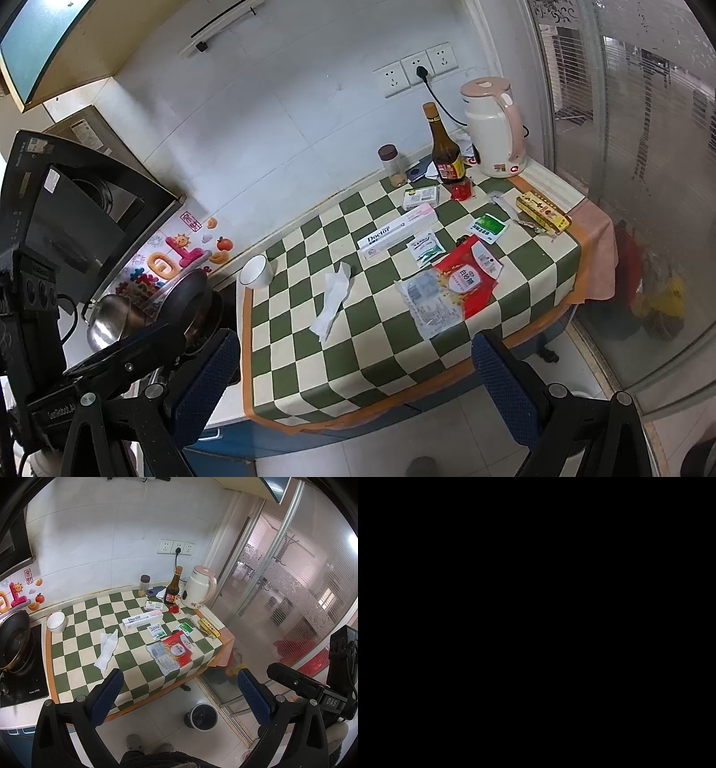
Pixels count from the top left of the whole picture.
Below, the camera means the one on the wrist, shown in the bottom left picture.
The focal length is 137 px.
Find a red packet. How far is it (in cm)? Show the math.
Position in the image: (179, 650)
Endpoints: (165, 639), (181, 667)
Size in the image = √((181 - 165)² + (667 - 639)²) = 32 px
Physical size ≈ 14.4 cm
Depth = focal length × physical size / size in the image = 137 × 14.4 / 32 = 61.6 cm
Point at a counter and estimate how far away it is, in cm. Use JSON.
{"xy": [73, 640], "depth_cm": 47.2}
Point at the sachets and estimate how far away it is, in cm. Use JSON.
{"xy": [156, 631], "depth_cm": 65.0}
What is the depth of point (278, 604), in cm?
61.1
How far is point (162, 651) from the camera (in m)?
0.577
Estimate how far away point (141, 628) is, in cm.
63.5
